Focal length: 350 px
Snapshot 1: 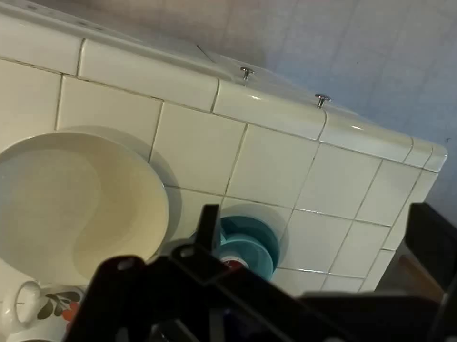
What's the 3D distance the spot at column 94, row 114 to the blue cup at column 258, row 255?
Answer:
27.6 centimetres
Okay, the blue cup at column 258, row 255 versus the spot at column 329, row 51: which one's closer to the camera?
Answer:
the blue cup at column 258, row 255
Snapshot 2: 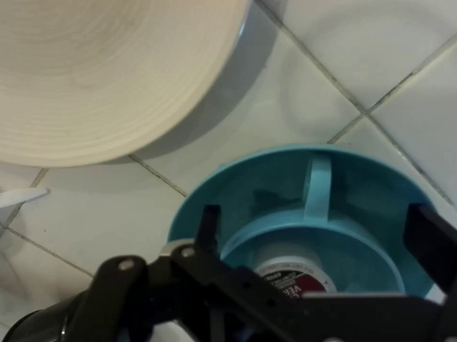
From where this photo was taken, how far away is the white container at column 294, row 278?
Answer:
16.3 centimetres
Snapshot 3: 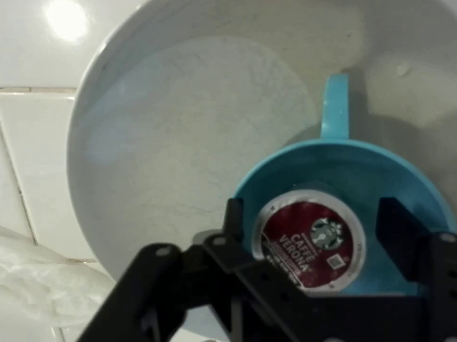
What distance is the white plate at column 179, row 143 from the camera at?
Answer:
18.9 centimetres
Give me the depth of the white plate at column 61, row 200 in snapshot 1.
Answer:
45.5 centimetres
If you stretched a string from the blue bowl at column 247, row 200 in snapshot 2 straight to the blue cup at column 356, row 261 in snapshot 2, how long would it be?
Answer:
6.4 centimetres
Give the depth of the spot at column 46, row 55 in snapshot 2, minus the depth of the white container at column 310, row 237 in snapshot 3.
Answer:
2.5 centimetres
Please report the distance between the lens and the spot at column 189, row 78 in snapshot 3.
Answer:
17.2 centimetres
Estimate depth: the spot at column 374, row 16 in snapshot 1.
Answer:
131.3 centimetres
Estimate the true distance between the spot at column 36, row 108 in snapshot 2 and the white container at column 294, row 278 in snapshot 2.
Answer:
15.4 centimetres
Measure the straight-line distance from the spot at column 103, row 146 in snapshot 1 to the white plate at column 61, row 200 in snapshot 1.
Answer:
9.7 centimetres
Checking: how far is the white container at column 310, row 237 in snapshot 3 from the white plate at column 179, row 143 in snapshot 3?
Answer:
8.5 centimetres
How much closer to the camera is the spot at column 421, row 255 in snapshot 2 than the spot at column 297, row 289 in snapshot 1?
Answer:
45.7 centimetres
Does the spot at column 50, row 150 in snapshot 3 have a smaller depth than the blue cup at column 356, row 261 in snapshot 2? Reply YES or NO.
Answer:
NO
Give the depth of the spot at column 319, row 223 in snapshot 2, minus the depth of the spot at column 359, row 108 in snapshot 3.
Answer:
-3.2 centimetres
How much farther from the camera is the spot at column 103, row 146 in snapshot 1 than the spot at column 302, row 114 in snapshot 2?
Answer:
23.8 centimetres
